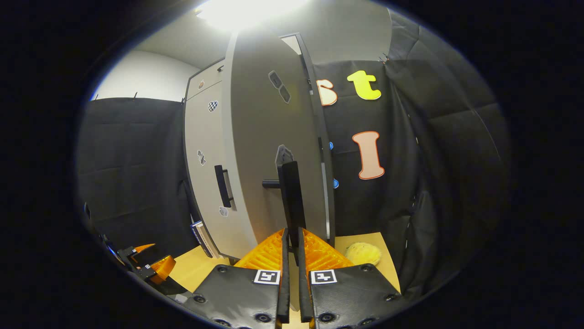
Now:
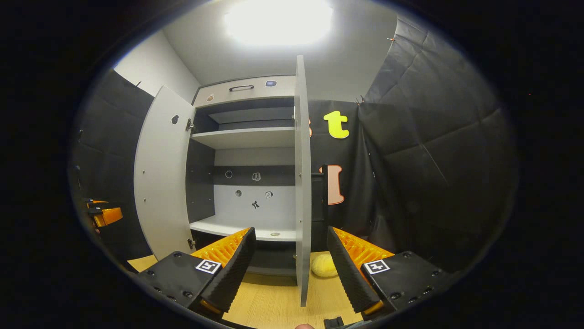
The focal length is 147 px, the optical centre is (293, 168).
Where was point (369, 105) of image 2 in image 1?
[396, 62]
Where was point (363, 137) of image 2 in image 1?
[398, 97]
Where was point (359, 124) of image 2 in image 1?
[390, 84]
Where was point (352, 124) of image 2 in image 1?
[383, 83]
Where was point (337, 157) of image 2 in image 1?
[372, 122]
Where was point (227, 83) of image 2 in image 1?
[215, 65]
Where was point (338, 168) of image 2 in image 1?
[375, 134]
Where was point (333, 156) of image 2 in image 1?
[366, 121]
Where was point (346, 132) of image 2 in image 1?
[377, 93]
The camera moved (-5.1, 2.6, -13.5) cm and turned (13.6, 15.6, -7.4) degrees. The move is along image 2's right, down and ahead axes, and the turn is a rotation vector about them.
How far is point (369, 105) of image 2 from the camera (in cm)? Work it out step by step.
Same point in image 1: (396, 62)
Lens distortion: too large to triangulate
Estimated depth ≈ 84.9 cm
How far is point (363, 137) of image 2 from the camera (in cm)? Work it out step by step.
Same point in image 1: (398, 97)
Lens distortion: too large to triangulate
Estimated depth ≈ 102.7 cm
